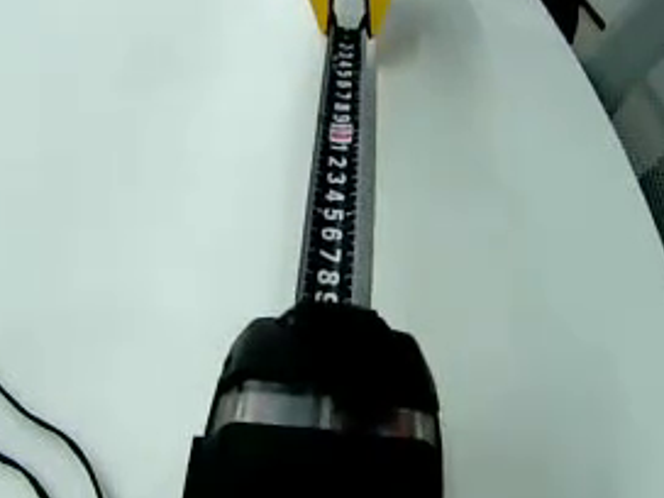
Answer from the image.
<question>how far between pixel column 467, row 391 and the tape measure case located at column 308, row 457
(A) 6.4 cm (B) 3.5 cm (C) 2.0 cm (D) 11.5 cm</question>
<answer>(D)</answer>
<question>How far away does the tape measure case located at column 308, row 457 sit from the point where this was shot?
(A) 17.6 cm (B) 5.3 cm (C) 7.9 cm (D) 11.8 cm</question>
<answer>(C)</answer>
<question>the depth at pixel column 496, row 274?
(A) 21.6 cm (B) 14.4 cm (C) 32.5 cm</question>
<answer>(A)</answer>
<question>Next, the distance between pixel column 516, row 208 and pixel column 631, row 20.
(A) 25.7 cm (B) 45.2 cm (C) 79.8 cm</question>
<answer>(A)</answer>
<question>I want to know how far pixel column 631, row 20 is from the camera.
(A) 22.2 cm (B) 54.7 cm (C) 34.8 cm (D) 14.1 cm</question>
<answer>(C)</answer>
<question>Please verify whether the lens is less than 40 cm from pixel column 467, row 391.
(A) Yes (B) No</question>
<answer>(A)</answer>
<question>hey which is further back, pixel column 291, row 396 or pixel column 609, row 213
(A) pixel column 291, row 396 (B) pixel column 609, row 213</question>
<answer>(B)</answer>
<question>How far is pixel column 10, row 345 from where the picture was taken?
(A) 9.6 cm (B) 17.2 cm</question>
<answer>(B)</answer>
